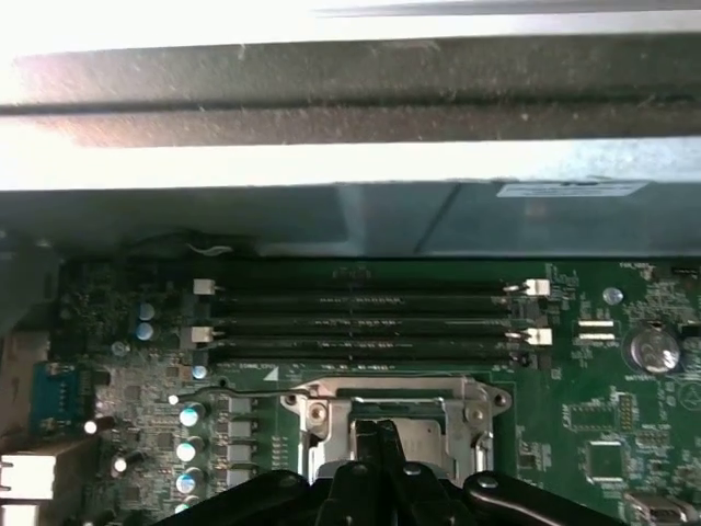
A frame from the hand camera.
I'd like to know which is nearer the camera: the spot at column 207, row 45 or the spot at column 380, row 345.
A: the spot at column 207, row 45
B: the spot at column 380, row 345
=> A
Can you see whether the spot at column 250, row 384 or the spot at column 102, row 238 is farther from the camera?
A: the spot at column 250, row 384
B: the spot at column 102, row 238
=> A
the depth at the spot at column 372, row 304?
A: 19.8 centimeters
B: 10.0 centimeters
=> A
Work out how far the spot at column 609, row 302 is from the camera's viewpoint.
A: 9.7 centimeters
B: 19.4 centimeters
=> B
